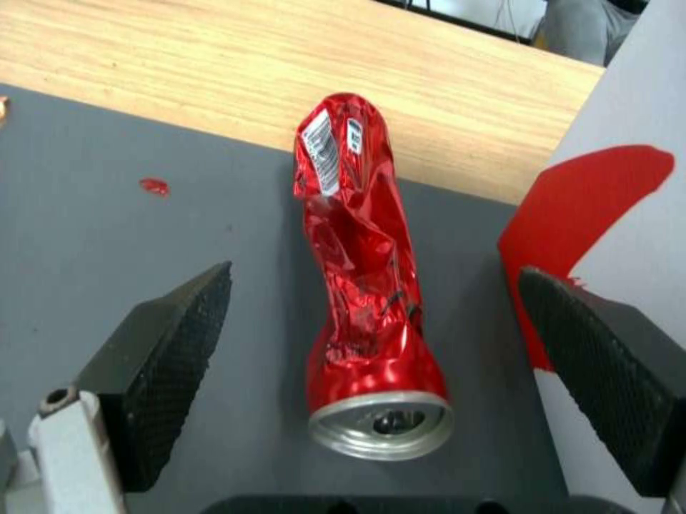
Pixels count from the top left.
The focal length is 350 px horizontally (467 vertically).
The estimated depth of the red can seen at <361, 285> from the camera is 12.5 cm.
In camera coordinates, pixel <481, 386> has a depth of 17.1 cm.
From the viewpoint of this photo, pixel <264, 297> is 17.5 cm away.
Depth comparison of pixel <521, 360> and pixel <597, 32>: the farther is pixel <597, 32>.
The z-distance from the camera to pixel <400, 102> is 29.5 cm.
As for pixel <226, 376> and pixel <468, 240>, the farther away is pixel <468, 240>.
